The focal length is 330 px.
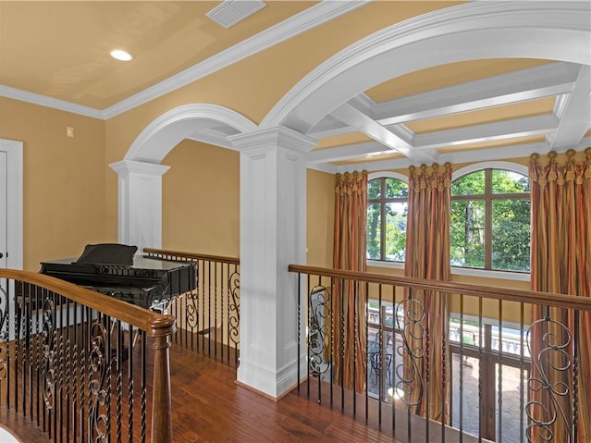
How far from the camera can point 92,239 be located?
431cm

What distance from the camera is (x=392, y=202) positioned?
714 centimetres

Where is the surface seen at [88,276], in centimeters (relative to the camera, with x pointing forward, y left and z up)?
(274, 173, -45)

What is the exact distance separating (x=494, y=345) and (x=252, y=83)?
6.22 metres

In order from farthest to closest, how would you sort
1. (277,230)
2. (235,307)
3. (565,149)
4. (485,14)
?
(565,149) > (235,307) > (277,230) > (485,14)

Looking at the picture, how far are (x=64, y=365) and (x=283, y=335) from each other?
1.47m

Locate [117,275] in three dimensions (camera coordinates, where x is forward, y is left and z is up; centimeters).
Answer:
(269, 145, -44)

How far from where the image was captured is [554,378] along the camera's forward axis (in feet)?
14.9

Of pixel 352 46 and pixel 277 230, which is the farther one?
pixel 277 230

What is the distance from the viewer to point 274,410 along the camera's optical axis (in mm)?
2394

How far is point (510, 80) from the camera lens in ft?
9.97

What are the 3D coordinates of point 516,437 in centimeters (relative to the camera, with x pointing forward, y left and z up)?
(525, -352, -345)

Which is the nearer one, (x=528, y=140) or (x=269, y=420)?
(x=269, y=420)

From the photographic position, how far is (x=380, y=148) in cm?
542

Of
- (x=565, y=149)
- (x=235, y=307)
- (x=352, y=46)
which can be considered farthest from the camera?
(x=565, y=149)

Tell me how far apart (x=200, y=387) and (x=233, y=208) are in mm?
3183

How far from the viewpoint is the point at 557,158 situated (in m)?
5.06

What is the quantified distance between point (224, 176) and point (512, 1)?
4.32 m

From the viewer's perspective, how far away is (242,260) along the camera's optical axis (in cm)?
283

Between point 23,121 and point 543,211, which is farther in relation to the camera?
point 543,211

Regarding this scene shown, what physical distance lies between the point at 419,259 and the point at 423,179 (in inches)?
59.6

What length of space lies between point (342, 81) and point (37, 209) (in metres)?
3.79

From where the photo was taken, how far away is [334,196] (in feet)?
24.6
